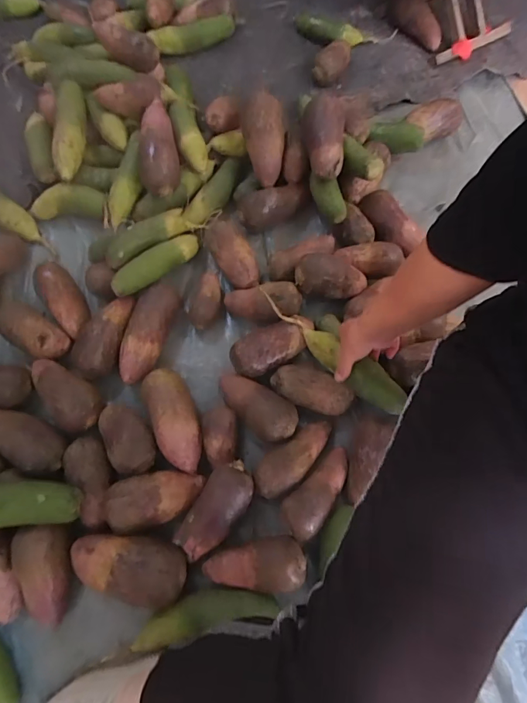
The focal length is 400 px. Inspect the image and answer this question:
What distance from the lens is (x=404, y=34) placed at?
3.462 feet

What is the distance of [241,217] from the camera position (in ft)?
2.588

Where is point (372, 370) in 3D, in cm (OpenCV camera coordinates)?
(16.7, 3.0, 61.7)

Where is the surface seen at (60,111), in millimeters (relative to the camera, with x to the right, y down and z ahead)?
(-387, -458, 763)

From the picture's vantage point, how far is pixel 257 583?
542mm

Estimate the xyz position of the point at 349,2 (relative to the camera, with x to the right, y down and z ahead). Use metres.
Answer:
(0.259, -1.055, 1.213)

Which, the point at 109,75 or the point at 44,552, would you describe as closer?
the point at 44,552

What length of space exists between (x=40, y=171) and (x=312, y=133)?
574mm

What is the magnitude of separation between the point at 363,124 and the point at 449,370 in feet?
2.225

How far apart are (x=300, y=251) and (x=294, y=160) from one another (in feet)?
0.615

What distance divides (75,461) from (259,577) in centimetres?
31.7

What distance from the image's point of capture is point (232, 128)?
0.832 m

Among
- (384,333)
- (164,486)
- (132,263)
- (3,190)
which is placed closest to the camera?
(384,333)

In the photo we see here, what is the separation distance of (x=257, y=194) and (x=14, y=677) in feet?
2.743

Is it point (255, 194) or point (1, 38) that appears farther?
point (1, 38)

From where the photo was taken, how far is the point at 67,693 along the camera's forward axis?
1.726 feet

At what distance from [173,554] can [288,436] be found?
232mm

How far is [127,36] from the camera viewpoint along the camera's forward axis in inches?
31.35

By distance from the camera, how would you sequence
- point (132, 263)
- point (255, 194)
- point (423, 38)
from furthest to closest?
point (423, 38) → point (255, 194) → point (132, 263)

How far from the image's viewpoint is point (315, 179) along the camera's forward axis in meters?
0.764

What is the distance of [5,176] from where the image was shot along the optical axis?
2.848 feet

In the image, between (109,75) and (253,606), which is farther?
(109,75)

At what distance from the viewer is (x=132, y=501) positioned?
56.9 centimetres
